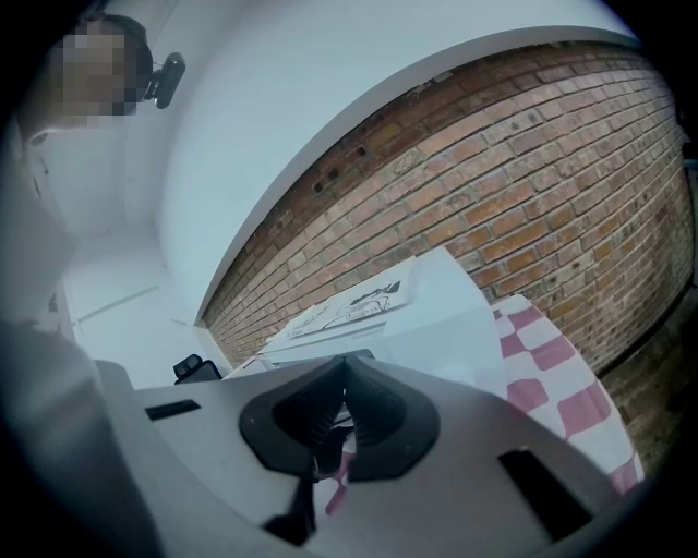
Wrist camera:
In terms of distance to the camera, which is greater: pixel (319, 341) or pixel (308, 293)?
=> Pixel (308, 293) is further.
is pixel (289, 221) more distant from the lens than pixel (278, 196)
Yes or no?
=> yes
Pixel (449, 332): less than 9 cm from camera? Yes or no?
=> no
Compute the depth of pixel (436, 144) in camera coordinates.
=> Depth: 35.9 cm.
